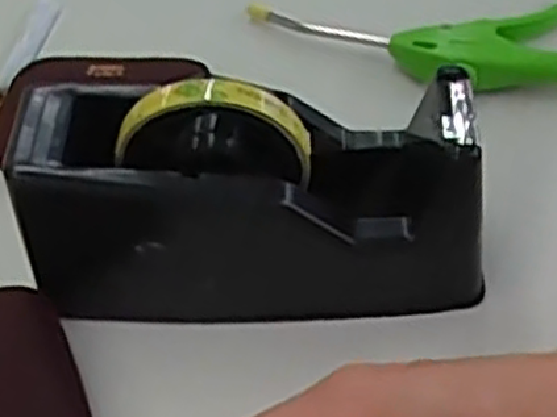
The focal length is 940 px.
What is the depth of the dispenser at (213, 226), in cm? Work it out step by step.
Edges: (7, 190), (481, 190)
Physical span ≈ 21.0 cm
Apparent span = 481 − 7 = 474 px
Distance from the camera = focal length × physical span ÷ apparent span = 940 × 21.0 ÷ 474 = 41.6 cm
